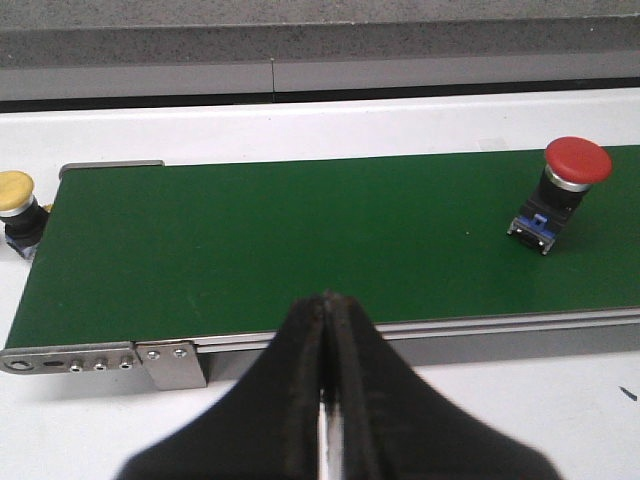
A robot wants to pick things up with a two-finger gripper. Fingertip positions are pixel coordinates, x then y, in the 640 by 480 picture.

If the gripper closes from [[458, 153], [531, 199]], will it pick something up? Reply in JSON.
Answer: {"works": false, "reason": "finger_hits_object"}

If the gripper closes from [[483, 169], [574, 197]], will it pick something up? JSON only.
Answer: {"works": false, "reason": "finger_hits_object"}

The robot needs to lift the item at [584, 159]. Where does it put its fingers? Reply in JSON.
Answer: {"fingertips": [[515, 171], [608, 212]]}

